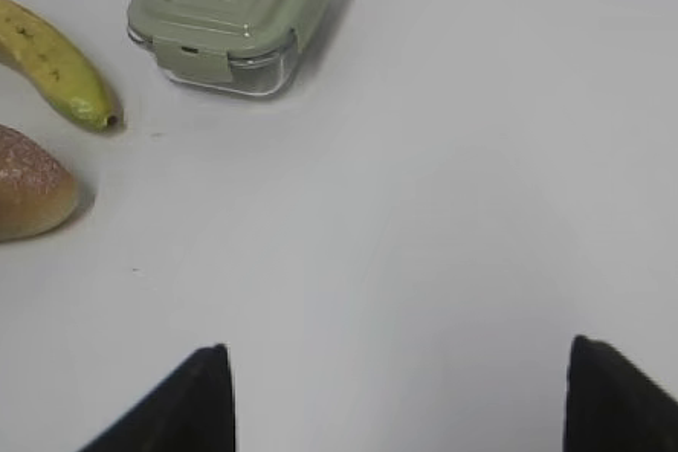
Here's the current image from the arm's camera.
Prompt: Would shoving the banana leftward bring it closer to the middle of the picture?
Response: no

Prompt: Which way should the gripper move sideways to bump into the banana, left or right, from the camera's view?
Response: left

